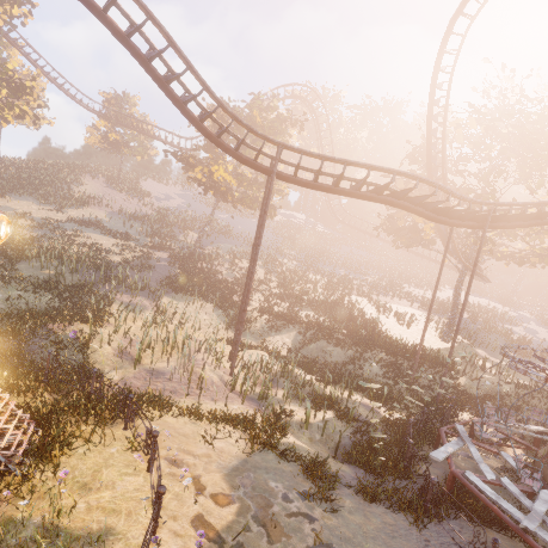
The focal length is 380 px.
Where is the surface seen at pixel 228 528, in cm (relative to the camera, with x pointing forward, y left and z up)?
(743, 93, -516)

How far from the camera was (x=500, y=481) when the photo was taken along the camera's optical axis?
10.4 metres

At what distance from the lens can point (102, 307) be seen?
18438mm

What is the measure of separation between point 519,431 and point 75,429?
51.5 ft

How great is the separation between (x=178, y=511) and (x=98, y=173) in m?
58.8

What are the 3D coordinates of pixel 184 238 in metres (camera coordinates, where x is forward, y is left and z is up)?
(41.12, 9.83, 3.81)

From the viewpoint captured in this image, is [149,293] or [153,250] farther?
[153,250]

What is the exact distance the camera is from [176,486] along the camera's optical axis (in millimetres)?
8247

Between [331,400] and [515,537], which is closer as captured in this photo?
[515,537]

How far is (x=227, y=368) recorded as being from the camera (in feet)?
54.1

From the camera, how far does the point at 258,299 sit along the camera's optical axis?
1208 inches

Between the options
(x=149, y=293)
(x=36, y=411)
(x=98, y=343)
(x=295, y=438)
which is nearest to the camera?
(x=36, y=411)

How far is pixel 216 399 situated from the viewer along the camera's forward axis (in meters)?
13.6

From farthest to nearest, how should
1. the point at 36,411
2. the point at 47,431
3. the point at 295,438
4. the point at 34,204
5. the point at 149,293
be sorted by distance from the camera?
1. the point at 34,204
2. the point at 149,293
3. the point at 295,438
4. the point at 36,411
5. the point at 47,431

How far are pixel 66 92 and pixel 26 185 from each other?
1410 cm

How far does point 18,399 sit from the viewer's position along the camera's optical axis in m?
11.0

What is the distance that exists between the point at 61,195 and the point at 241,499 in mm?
43347

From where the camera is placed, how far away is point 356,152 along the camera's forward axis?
73029 mm

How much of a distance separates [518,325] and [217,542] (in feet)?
158

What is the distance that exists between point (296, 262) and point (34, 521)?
127 ft

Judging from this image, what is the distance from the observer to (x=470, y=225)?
1910 centimetres

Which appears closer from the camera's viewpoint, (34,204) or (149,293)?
(149,293)

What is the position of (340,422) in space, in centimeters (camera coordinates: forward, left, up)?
(1422, -246, -557)
